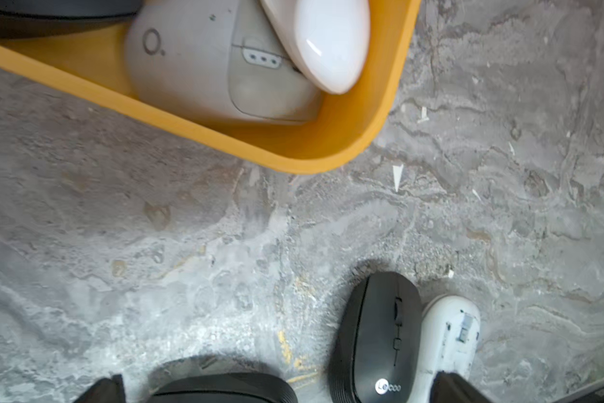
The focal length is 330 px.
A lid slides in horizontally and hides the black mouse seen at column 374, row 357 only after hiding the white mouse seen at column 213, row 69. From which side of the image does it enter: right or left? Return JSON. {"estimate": "left"}
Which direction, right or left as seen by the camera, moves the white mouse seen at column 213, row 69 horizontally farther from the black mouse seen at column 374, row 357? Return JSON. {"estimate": "left"}
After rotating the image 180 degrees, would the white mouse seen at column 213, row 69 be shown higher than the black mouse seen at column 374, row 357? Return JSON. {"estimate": "no"}
